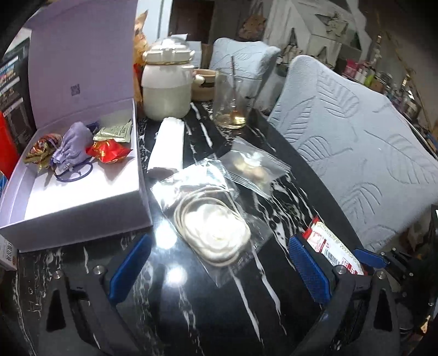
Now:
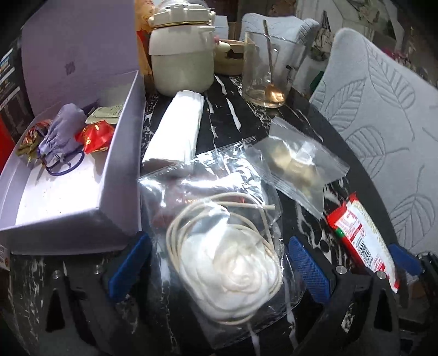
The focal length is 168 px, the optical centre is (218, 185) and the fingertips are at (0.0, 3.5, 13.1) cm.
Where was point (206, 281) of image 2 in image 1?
[203, 236]
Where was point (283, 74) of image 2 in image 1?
[244, 102]
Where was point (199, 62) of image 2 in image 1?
[181, 94]
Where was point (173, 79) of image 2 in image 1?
[161, 107]
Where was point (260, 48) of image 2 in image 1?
[227, 83]
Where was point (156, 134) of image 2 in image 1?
[153, 150]
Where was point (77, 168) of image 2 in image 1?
[87, 176]
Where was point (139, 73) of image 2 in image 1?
[134, 101]
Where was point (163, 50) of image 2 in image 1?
[154, 84]
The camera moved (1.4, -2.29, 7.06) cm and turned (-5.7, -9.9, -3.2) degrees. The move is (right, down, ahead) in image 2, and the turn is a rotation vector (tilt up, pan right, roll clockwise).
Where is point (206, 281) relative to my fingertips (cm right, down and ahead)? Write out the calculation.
Match in image 1: (203, 236)
Lens distortion: too large to triangulate
Depth ≈ 7.8 cm
Right of the camera ≈ -0.6 cm
Down from the camera ≈ 5.1 cm
Offset = (right, down, depth) - fingertips = (-0.6, 5.1, 7.8) - (0.0, 3.5, 13.1) = (-0.6, 1.6, -5.3) cm
Between the fingers? no
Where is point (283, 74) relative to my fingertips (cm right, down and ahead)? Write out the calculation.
Match in image 1: (244, 102)
Lens distortion: too large to triangulate
Depth ≈ 17.3 cm
Right of the camera ≈ 8.5 cm
Down from the camera ≈ -14.5 cm
Offset = (right, down, depth) - fingertips = (8.5, -14.5, 17.3) - (0.0, 3.5, 13.1) = (8.5, -18.0, 4.2) cm
Between the fingers? no
